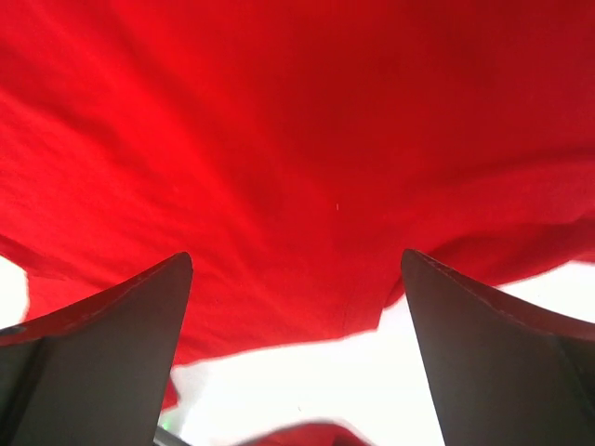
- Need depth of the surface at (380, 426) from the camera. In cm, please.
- It's 29.2 centimetres away.
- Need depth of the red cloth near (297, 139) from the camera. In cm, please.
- It's 17.9 centimetres away.
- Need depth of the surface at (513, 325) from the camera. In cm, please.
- It's 7.4 centimetres away.
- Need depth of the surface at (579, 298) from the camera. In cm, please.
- It's 19.0 centimetres away.
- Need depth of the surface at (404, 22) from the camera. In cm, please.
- It's 14.3 centimetres away.
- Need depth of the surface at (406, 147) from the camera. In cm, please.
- It's 17.0 centimetres away.
